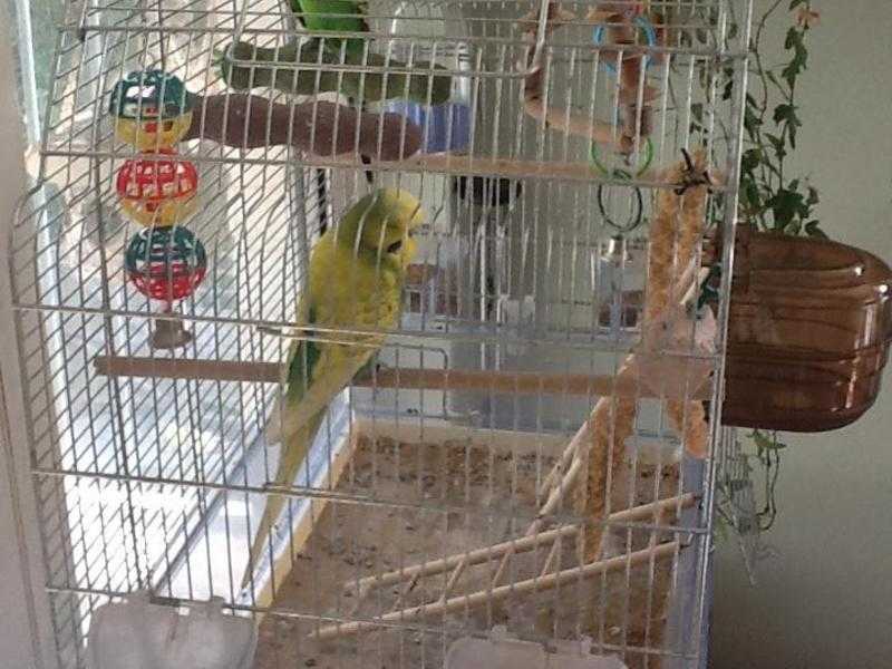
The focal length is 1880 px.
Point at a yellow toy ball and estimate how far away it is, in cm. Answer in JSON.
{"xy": [158, 188], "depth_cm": 91.5}
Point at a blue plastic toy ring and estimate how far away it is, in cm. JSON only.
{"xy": [638, 22], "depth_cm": 92.9}
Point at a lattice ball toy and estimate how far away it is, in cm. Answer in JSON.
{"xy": [151, 109], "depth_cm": 90.1}
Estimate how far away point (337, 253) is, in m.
0.977
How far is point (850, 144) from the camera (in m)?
1.291
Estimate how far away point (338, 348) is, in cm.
95.5
